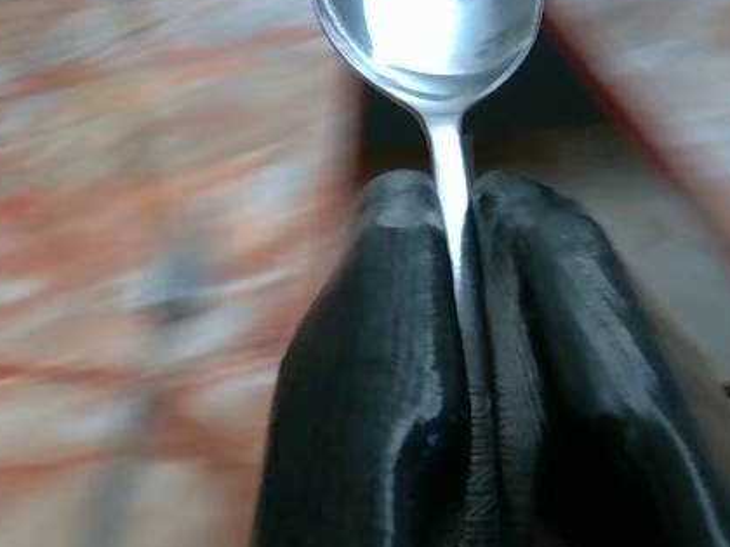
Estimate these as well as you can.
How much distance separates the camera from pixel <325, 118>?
41.5cm.
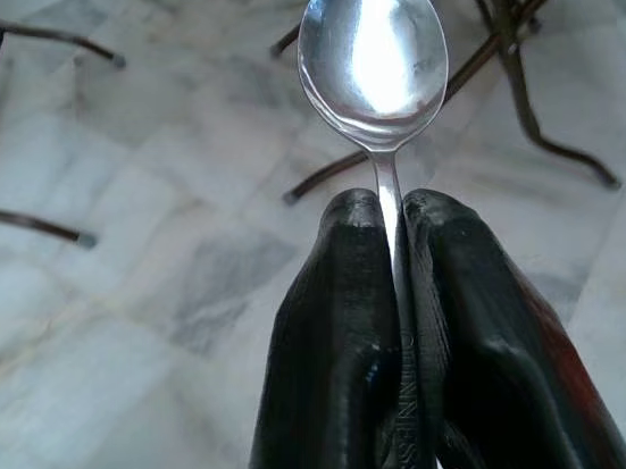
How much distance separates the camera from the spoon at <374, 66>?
11.3cm.
